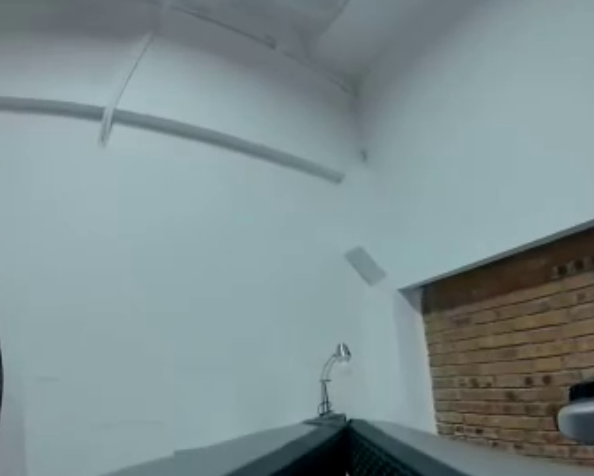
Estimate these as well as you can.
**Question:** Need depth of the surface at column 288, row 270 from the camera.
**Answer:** 4.0 ft

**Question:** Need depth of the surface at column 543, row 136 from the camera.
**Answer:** 2.5 ft

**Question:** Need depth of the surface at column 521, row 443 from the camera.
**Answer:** 2.0 ft

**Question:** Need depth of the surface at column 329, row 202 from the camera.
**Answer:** 4.9 ft

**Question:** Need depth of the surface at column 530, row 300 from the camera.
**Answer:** 2.5 ft

